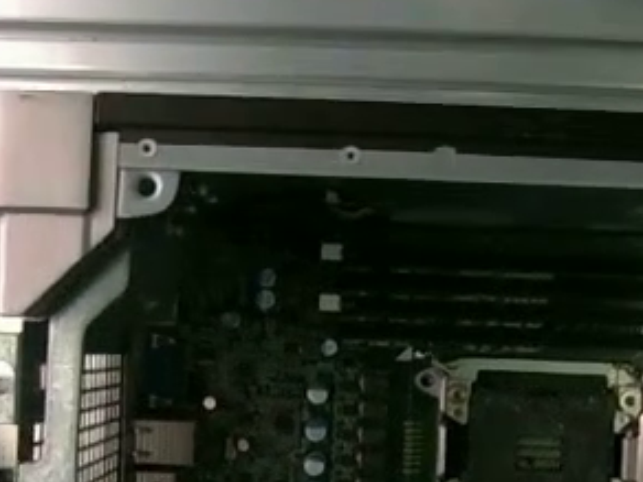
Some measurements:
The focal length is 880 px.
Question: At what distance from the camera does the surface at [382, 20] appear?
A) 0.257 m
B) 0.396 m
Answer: B) 0.396 m

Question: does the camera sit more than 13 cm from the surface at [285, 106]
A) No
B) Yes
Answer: B) Yes

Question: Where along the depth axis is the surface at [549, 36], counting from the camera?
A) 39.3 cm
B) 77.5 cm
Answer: A) 39.3 cm

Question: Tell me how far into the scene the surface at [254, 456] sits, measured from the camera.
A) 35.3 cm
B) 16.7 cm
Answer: A) 35.3 cm

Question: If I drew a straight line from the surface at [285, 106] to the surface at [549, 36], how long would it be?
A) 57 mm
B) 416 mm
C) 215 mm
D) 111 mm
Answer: C) 215 mm

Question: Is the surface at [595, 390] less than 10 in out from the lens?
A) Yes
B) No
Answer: B) No

